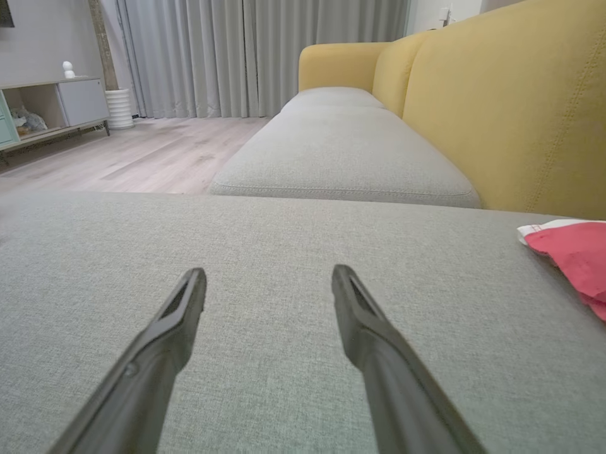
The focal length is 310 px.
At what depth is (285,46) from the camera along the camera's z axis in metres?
3.447

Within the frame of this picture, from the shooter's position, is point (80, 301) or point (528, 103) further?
point (528, 103)

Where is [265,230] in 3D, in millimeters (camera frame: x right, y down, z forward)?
(-43, 4, 354)

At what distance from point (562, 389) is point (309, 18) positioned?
12.607 ft

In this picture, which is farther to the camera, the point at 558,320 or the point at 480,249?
the point at 480,249

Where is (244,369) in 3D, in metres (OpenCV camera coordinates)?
(-0.038, 0.093, 0.193)

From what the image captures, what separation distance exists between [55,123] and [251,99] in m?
2.040

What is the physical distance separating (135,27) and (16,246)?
4.131 m

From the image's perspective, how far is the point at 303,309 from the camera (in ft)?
0.789

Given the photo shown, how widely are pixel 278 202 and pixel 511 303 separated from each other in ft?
0.940

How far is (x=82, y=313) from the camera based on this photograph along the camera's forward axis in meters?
0.226

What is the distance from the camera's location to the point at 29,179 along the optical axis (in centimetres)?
171.4

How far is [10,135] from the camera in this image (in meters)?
1.839

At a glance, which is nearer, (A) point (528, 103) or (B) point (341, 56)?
(A) point (528, 103)

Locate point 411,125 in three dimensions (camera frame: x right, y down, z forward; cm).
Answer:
(43.8, -41.5, 137.6)

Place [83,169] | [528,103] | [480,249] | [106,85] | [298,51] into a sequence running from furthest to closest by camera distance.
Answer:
[298,51] → [106,85] → [83,169] → [528,103] → [480,249]

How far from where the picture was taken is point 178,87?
3.657 m

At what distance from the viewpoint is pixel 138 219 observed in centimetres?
37.5

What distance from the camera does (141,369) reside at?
0.070m

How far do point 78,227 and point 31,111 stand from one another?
285.8 cm

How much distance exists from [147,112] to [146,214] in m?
4.055

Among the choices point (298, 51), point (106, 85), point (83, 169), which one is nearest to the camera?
point (83, 169)

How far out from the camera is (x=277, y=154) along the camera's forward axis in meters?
0.750
